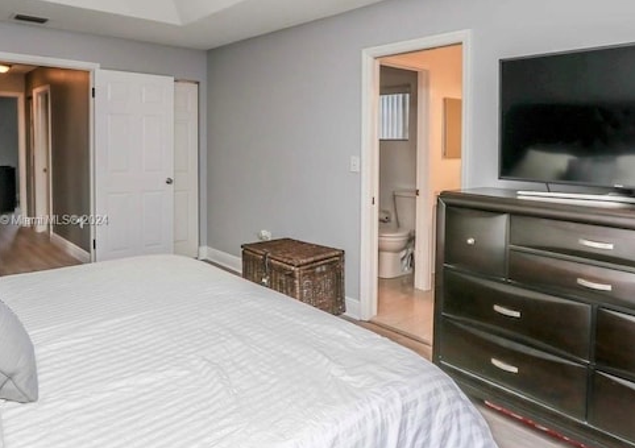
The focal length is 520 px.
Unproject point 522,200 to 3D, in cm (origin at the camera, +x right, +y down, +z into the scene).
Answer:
(96, -11, 236)

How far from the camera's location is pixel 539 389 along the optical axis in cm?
232

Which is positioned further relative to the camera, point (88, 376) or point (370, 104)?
point (370, 104)

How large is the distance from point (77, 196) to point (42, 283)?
13.1ft

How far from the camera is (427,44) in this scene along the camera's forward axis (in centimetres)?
337

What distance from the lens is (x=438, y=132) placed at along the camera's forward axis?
4792 mm

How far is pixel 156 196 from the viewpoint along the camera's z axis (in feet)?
18.4

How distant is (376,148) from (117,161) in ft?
9.17

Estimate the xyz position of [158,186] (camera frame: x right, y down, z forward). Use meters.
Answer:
(-1.66, -0.40, 5.61)

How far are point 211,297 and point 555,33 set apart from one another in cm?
220

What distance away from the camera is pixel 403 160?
5.21 m

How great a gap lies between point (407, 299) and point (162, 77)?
3.39m

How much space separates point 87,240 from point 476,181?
4.23 m

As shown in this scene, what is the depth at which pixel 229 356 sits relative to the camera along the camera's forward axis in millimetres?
1543

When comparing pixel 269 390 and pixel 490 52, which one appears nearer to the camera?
pixel 269 390

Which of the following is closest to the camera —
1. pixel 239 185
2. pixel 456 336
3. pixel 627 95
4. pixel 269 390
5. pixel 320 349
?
pixel 269 390

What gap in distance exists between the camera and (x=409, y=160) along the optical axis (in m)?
5.14

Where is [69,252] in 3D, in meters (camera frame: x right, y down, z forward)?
(-2.92, 0.33, 6.39)

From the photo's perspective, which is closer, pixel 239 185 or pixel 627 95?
pixel 627 95

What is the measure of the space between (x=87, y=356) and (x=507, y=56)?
8.46 feet

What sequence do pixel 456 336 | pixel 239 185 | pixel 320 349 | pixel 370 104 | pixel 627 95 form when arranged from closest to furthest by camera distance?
pixel 320 349, pixel 627 95, pixel 456 336, pixel 370 104, pixel 239 185

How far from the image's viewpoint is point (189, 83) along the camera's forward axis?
19.3ft

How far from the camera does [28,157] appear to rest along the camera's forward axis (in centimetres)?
853
